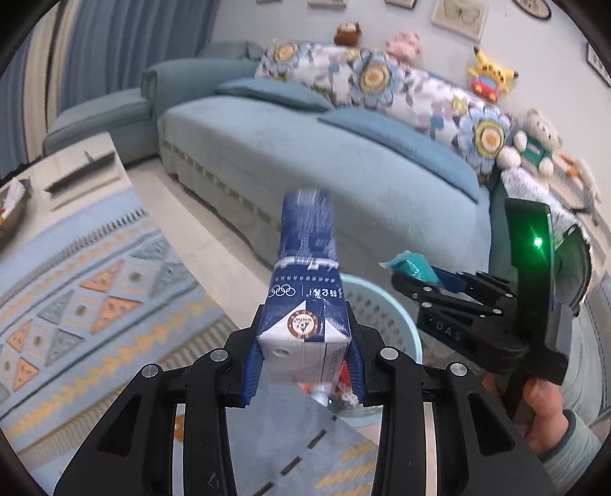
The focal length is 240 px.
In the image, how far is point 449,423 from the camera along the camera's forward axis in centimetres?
4.6

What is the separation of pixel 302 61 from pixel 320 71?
0.460 ft

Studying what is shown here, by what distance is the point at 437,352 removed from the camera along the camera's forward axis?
1.655 ft

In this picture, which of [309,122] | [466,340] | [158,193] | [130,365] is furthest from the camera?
[158,193]

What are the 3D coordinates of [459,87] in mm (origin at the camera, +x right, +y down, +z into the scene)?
(678, -726, 675)

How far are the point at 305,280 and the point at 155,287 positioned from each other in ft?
0.807

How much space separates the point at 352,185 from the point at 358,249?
153 millimetres

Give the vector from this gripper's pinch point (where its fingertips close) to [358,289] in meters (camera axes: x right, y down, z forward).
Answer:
(0.101, 0.037, 0.307)

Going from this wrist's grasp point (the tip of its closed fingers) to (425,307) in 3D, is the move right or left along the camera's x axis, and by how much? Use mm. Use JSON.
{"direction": "right", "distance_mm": 80}

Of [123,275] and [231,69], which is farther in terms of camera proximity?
[231,69]

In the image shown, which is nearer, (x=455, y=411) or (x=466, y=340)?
(x=455, y=411)

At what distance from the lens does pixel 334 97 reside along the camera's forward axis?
0.950 meters

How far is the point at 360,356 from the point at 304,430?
17.5 centimetres

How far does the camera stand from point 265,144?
62.1 cm

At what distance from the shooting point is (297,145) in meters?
0.632

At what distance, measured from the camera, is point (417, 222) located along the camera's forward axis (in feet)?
1.570

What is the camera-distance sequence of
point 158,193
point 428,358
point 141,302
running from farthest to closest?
point 158,193 → point 428,358 → point 141,302

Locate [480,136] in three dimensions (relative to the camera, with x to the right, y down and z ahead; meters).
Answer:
(0.699, -0.461, 0.660)

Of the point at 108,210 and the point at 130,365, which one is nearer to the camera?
the point at 130,365

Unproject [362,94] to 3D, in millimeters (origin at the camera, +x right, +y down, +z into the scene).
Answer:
(256, -712, 870)

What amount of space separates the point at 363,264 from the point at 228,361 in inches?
20.69

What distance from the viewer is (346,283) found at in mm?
432

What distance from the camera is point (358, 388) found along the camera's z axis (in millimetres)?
70

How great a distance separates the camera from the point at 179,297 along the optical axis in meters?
0.258

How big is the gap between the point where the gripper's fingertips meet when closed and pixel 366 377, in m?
0.066

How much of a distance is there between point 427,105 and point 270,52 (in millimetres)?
961

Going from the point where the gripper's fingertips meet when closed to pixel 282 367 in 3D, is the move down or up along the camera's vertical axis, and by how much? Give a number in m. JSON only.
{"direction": "down", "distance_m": 0.020}
